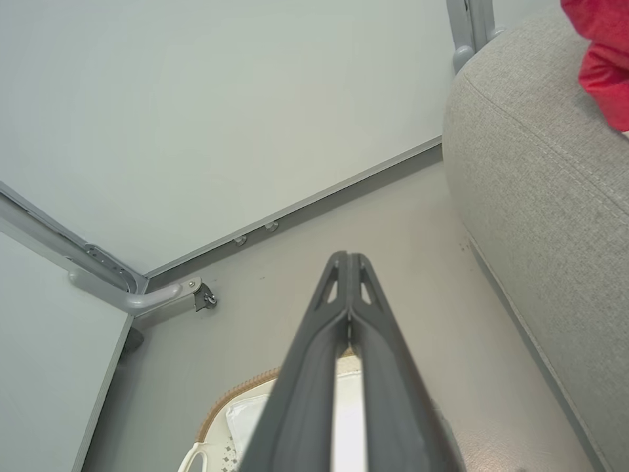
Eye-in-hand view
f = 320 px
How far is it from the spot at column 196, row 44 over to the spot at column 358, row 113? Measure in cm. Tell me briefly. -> Somewhere around 30.3 cm.
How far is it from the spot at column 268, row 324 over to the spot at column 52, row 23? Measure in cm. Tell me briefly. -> Somewhere around 61.3 cm.
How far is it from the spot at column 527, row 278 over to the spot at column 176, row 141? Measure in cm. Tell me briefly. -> Somewhere around 62.7 cm.
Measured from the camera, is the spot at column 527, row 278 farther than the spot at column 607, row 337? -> yes
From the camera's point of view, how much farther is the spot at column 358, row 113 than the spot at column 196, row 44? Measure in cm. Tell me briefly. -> Close to 9.5 cm.
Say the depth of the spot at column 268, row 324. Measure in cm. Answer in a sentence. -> I'd estimate 66.2 cm.
